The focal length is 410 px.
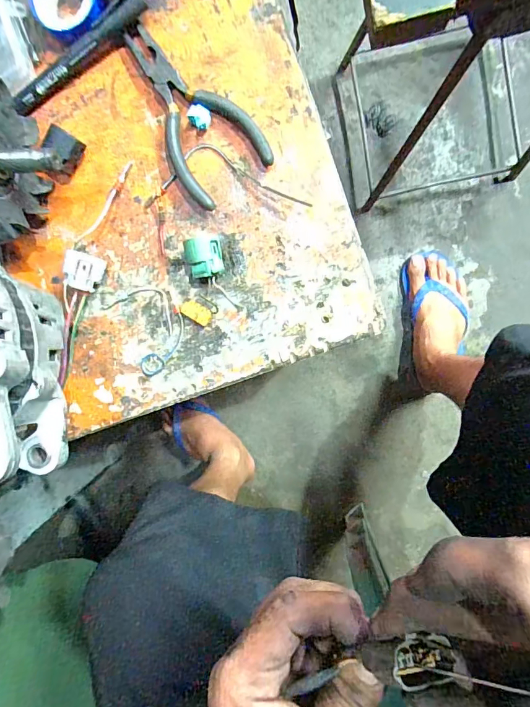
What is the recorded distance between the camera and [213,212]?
30.9cm

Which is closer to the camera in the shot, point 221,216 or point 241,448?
point 221,216

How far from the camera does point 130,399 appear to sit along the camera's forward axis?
0.34 meters

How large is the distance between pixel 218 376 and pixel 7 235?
179mm

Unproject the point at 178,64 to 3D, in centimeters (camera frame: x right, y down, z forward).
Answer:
(-6.3, -21.1, 29.8)

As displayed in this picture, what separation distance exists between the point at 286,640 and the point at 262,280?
0.738 feet

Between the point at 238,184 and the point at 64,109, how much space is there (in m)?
0.15

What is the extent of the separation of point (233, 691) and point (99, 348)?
0.25m

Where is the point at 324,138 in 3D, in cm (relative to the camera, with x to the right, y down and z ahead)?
(4.3, -15.4, 29.3)

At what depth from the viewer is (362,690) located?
185 mm

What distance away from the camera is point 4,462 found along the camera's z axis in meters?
0.22

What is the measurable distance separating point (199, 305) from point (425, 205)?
602 mm

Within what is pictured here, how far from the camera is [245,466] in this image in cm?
75.6

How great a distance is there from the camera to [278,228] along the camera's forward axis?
305mm

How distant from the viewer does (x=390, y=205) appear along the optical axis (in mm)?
753

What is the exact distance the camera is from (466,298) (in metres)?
0.75

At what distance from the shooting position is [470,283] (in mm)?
756

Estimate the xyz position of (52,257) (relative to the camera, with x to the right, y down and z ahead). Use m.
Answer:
(-0.172, -0.077, 0.330)

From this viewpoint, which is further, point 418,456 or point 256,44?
point 418,456

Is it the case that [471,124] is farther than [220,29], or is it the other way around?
[471,124]

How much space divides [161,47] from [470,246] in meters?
0.65
